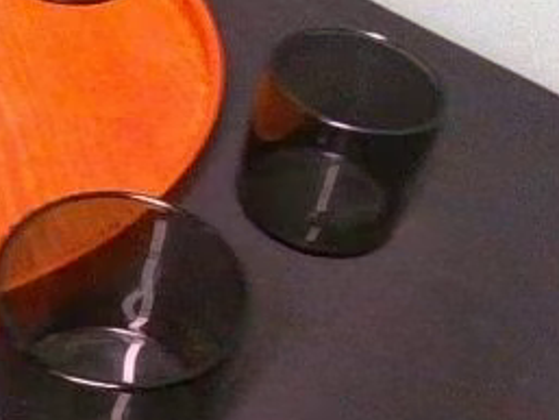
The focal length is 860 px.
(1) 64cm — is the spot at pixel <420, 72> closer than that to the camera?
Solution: yes
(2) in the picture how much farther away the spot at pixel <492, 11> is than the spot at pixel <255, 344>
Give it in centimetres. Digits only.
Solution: 17.9
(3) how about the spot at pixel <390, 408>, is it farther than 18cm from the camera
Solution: yes
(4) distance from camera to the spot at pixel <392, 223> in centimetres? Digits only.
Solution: 31.5
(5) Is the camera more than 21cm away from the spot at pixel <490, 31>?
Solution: yes
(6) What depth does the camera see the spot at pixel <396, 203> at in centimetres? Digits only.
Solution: 30.7
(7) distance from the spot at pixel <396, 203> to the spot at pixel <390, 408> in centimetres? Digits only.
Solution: 7.3
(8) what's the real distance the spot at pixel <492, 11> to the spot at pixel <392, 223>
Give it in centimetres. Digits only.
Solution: 19.1
